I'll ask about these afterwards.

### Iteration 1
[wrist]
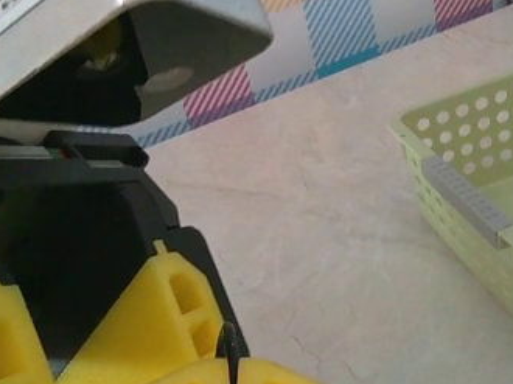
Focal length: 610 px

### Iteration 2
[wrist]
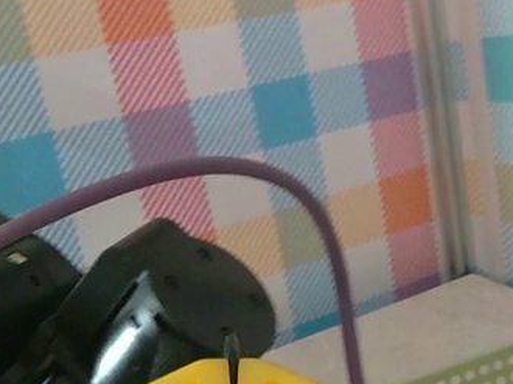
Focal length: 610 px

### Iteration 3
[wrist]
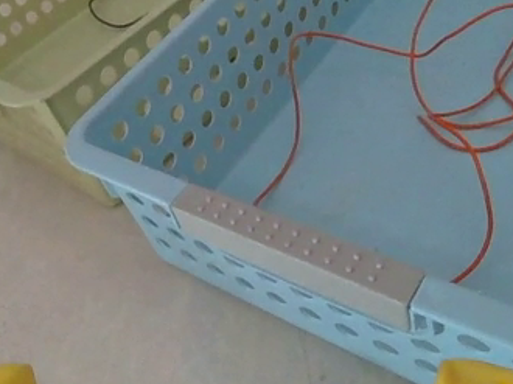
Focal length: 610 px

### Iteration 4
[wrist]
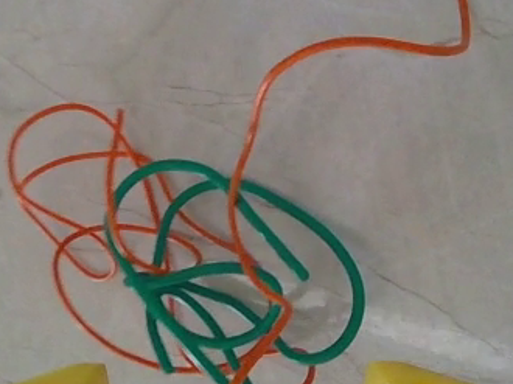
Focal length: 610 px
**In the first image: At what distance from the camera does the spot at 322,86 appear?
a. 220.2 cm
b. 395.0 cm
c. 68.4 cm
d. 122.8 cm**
c

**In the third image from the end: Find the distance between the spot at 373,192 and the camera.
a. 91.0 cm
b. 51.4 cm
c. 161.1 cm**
a

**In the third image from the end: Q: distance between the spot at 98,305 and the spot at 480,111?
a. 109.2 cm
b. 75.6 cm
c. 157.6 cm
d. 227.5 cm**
b

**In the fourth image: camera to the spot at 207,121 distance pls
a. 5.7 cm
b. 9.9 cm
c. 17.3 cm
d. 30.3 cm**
c

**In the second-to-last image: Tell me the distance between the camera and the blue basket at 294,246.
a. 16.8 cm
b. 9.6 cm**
a

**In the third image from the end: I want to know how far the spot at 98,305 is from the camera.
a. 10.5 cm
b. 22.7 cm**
b

